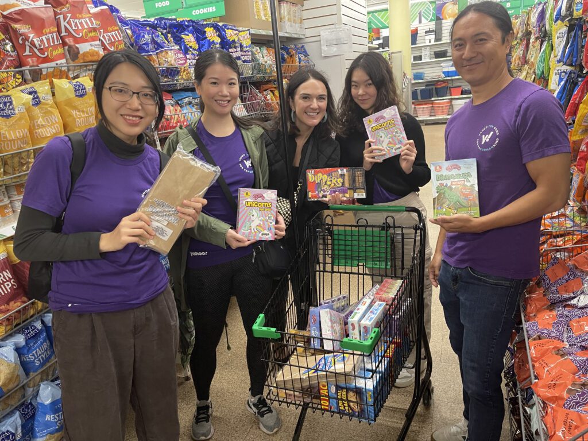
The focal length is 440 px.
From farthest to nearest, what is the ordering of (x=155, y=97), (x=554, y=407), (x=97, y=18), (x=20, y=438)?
(x=97, y=18), (x=20, y=438), (x=155, y=97), (x=554, y=407)

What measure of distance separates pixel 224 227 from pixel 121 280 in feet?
1.69

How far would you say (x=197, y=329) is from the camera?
219 cm

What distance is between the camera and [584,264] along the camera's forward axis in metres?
1.64

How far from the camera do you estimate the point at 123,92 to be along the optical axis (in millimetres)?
1496

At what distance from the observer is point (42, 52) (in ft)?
6.71

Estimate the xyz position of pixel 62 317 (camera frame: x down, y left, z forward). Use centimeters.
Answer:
(34, 81, 154)

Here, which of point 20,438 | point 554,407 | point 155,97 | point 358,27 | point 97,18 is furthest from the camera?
point 358,27

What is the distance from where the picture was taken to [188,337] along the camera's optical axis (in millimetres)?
2484

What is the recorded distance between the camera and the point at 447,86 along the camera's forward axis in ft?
44.6

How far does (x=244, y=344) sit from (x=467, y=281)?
6.41ft

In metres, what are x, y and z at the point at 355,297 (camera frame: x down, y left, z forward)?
(0.62, -0.50, 3.56)

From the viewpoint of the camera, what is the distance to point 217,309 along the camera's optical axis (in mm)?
2135

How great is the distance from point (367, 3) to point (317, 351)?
16477 mm

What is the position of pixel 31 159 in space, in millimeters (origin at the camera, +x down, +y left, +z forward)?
(-274, 1185, 1993)

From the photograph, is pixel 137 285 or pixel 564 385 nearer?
pixel 564 385

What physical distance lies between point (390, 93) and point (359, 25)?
4.70 metres

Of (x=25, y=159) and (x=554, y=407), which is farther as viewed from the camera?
(x=25, y=159)

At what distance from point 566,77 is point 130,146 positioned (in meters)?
2.75

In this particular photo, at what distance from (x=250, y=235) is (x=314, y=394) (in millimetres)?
681

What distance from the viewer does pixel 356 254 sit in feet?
6.49

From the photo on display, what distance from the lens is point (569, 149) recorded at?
136 cm

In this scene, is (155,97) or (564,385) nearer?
(564,385)
